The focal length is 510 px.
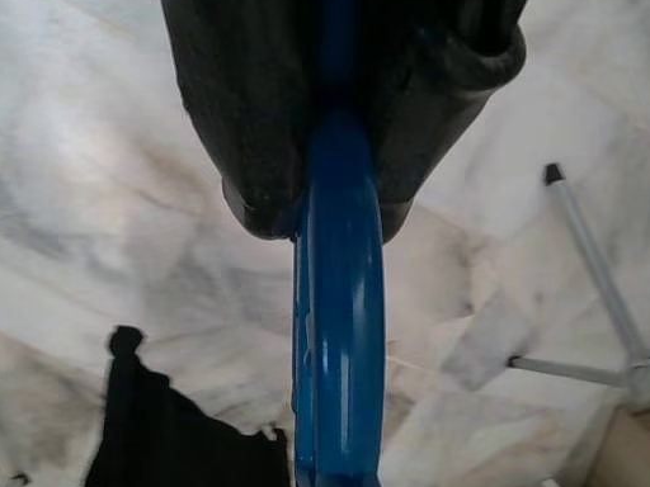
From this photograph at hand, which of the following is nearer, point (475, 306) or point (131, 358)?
point (131, 358)

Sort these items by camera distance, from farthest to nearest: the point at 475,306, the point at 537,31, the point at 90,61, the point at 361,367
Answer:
the point at 475,306 → the point at 537,31 → the point at 90,61 → the point at 361,367

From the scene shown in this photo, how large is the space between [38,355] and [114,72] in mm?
513

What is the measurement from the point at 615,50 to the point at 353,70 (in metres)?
0.97

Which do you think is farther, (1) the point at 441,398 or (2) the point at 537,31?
(1) the point at 441,398

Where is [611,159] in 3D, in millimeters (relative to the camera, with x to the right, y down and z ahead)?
(515, -151, 944)

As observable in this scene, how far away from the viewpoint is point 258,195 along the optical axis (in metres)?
0.07

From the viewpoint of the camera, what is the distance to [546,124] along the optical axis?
0.88 metres

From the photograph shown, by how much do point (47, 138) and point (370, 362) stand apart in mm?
765

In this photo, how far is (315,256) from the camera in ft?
0.20

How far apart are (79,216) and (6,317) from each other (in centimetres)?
23.1

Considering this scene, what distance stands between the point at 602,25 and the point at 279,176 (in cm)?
95.2

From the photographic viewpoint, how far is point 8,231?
2.458ft

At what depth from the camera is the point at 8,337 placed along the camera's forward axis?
830mm

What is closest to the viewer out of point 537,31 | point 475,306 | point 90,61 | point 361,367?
point 361,367

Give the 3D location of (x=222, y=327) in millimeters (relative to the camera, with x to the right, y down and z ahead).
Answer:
(-188, 155, 919)

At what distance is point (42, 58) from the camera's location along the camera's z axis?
65.1 centimetres

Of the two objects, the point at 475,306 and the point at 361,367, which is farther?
the point at 475,306

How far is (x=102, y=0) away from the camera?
0.64 metres

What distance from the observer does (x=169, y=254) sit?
826 mm

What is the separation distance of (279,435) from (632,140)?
32.14 inches

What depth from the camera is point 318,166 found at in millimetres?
64

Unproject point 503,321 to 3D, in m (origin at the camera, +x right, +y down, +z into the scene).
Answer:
(0.378, 0.166, 1.086)
